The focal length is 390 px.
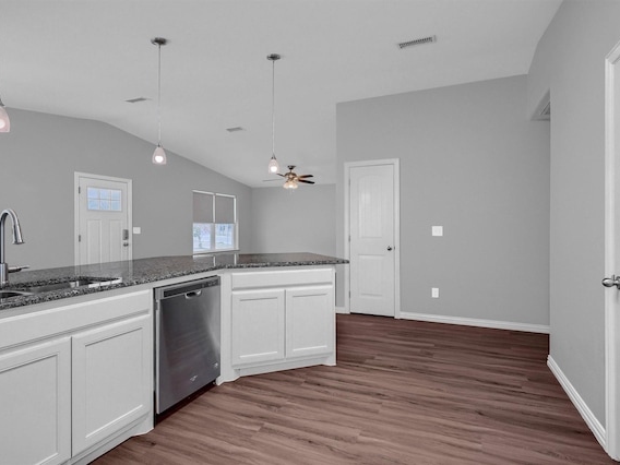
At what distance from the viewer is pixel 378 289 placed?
507 centimetres

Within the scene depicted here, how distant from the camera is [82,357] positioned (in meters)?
1.77

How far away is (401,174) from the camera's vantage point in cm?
495

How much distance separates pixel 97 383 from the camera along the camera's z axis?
6.07 ft

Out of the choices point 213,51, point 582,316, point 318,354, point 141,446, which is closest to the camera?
point 141,446

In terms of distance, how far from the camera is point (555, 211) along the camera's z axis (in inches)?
119

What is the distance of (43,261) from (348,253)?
4.19 m

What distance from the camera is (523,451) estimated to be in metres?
2.00

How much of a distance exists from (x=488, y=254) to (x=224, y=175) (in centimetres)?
649

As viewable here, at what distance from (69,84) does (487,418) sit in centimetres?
520

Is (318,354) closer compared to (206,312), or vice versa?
(206,312)

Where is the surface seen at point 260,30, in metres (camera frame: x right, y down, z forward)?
(-0.43, -1.76, 3.37)

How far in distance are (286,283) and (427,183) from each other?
2.63 m

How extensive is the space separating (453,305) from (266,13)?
12.1 feet

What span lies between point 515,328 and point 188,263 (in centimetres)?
367

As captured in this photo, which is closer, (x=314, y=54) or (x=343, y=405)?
(x=343, y=405)

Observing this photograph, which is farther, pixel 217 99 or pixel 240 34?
pixel 217 99

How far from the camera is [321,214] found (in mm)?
10053

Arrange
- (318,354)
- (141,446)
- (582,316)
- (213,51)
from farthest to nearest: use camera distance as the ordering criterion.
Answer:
(213,51) → (318,354) → (582,316) → (141,446)

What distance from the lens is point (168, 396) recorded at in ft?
7.59

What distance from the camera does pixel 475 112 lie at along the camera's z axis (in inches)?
181

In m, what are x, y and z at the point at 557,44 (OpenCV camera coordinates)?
(1.88, -1.43, 3.00)

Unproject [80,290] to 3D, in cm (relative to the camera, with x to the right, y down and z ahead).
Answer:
(-106, 27, 177)
